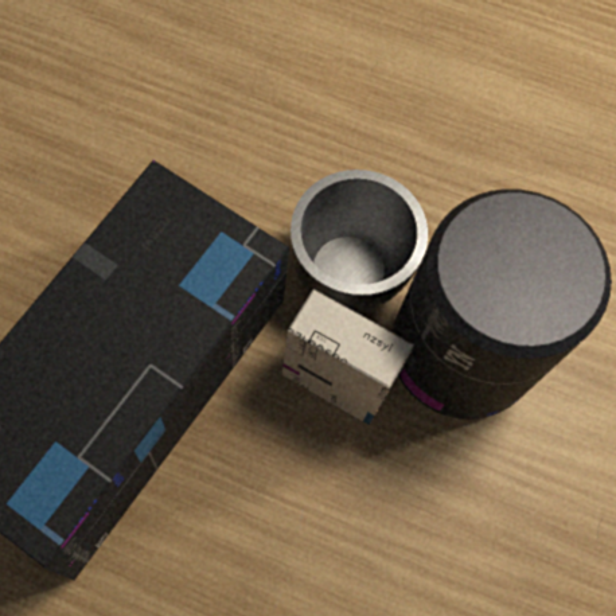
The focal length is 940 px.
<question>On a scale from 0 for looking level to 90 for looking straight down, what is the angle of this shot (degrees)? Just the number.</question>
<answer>69</answer>
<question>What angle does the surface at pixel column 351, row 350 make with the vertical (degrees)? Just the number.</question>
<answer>90</answer>
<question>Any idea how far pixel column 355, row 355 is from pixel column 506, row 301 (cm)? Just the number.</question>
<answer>7</answer>
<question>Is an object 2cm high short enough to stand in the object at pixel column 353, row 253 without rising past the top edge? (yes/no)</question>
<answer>yes</answer>
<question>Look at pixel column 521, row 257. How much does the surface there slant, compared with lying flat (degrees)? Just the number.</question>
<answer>0</answer>
